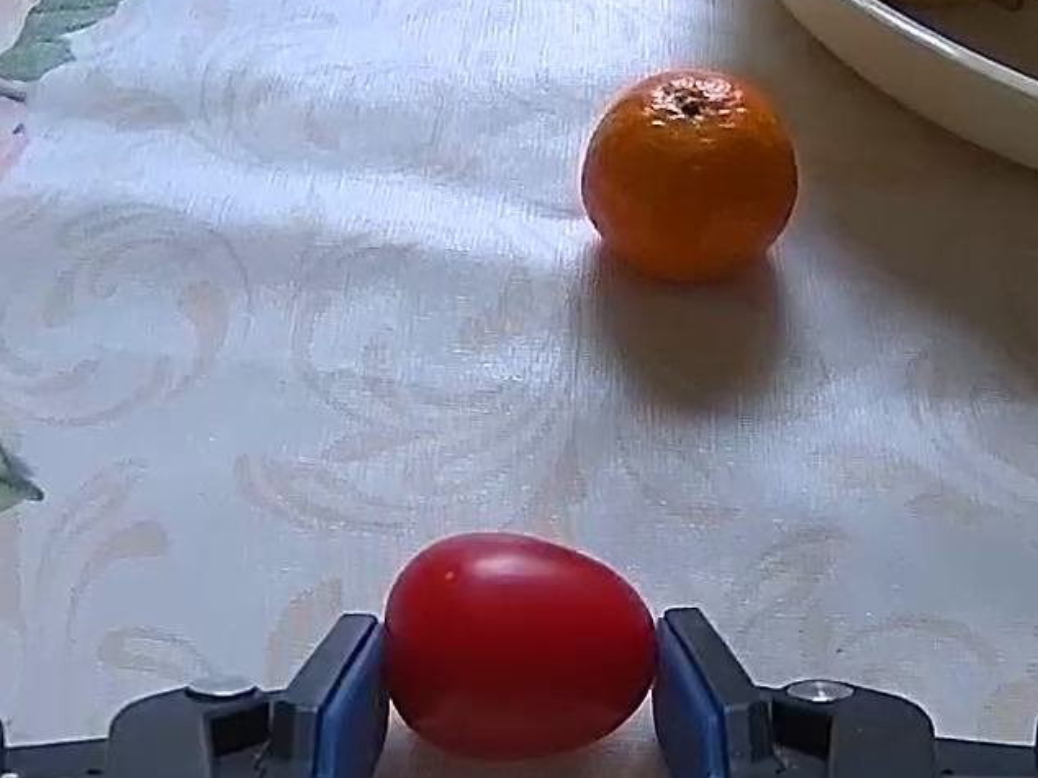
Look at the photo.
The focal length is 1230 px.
Input: If the photo were rotated 180 degrees, which side of the small red tomato at (521, 647) would the loose mandarin at (688, 172) be on, right or left?
Output: left
Input: Suppose the gripper picks items starting from the bottom of the frame and working up. Which of the small red tomato at (521, 647) or the loose mandarin at (688, 172) does it pick first?
Output: the small red tomato
Input: In this frame rotated by 180 degrees, is the loose mandarin at (688, 172) to the right or left of the small red tomato at (521, 647)?
Output: left
